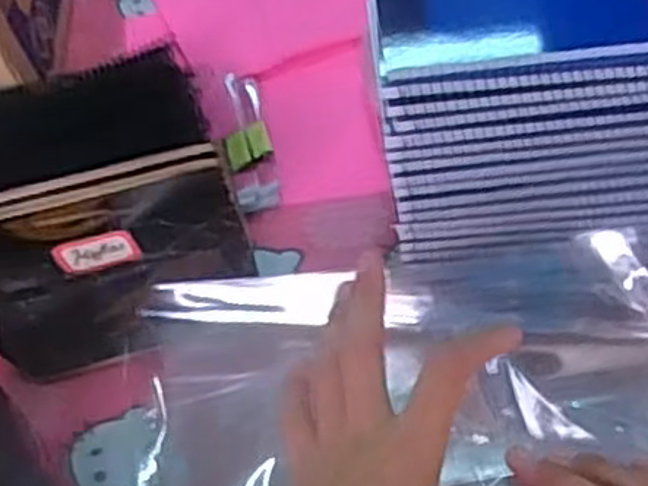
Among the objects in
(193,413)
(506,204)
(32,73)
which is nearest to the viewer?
(506,204)

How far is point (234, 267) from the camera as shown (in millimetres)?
784

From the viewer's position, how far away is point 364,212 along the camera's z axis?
0.83 m

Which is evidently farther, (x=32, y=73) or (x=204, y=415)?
(x=32, y=73)

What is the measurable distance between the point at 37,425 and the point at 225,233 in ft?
0.65

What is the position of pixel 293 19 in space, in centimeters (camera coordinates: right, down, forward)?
(-2.6, -23.0, 100.4)

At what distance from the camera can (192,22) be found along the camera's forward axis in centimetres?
102.0

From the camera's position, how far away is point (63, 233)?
70.3 centimetres

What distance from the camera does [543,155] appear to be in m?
0.60

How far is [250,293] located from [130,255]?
3.69 inches

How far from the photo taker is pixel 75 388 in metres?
0.74

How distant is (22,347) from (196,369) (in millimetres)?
143

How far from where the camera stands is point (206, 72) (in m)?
0.92

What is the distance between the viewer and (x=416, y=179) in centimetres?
60.6

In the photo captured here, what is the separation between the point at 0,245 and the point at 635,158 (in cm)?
45.2

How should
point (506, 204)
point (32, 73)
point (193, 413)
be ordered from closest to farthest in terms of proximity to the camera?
point (506, 204) → point (193, 413) → point (32, 73)

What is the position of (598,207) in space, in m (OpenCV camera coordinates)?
(0.193, -0.025, 0.632)

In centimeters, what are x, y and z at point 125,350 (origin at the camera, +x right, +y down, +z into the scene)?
(-14.7, 8.3, 74.1)

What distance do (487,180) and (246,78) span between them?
382 millimetres

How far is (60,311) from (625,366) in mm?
431

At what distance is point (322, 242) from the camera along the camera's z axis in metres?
0.80
